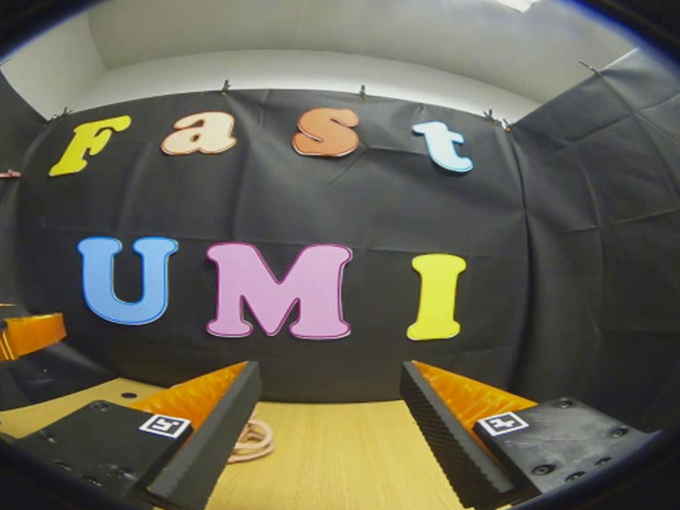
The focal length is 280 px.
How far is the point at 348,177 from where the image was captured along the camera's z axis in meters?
0.750

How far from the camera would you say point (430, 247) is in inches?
30.04

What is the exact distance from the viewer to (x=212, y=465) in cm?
5.6

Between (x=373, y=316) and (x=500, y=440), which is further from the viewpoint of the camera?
(x=373, y=316)

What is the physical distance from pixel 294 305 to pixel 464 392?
0.624m

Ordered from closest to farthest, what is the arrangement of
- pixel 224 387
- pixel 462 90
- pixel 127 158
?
pixel 224 387
pixel 127 158
pixel 462 90

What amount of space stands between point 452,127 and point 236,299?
964 millimetres

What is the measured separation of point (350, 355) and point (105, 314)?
0.728m

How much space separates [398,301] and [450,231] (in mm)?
281

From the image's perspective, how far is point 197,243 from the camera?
656mm

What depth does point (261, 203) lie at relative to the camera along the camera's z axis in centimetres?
69.2

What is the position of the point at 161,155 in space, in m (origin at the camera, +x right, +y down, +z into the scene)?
(-0.532, -0.358, 0.648)

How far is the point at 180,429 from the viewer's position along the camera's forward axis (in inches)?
2.25

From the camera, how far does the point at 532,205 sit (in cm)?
80.2

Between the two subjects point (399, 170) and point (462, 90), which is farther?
point (462, 90)

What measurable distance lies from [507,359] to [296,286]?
0.801m

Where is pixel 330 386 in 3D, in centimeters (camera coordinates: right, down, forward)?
(-2.3, 41.6, 69.8)

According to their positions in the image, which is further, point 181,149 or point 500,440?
point 181,149

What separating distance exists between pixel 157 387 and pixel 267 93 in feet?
3.697

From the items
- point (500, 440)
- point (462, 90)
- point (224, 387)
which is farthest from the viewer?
point (462, 90)

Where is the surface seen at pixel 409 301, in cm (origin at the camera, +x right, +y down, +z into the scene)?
(19.5, 14.2, 74.3)

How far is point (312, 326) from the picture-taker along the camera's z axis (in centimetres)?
69.3

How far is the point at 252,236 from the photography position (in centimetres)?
68.2
